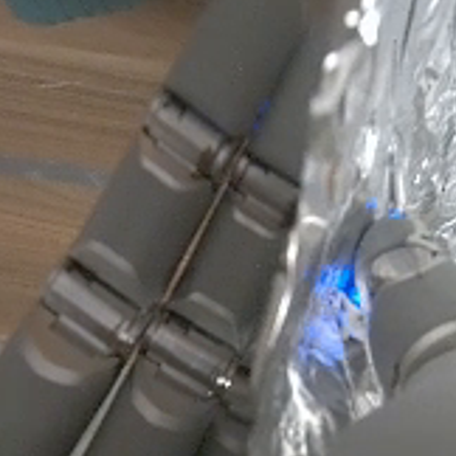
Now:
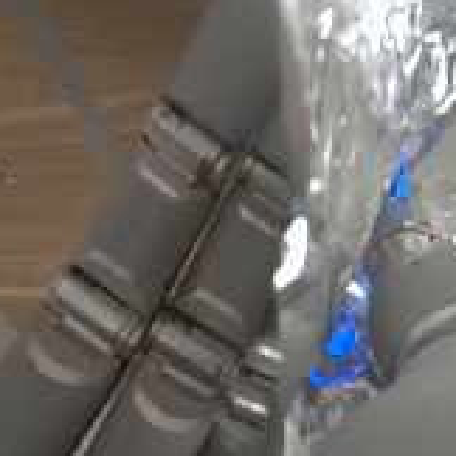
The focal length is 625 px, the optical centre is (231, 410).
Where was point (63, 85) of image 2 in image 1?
out of view
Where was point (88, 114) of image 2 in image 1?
out of view
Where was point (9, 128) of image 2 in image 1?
out of view
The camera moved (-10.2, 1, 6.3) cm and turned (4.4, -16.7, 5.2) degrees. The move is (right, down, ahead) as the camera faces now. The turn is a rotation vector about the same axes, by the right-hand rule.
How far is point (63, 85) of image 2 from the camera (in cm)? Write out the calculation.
Same point in image 1: out of view, so can't triangulate
Depth ≈ 37.6 cm
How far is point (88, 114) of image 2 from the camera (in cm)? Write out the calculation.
Same point in image 1: out of view, so can't triangulate
Depth ≈ 38.8 cm
